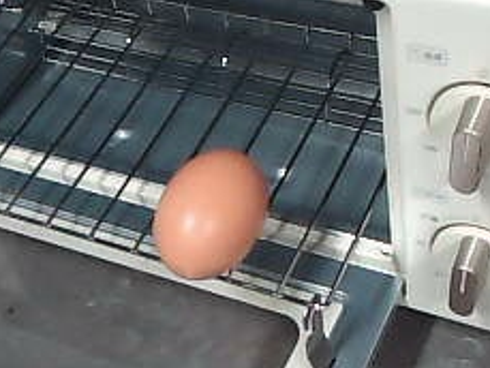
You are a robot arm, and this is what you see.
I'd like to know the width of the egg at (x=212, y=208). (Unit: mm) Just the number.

44

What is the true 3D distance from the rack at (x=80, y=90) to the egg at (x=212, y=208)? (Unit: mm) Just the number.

212

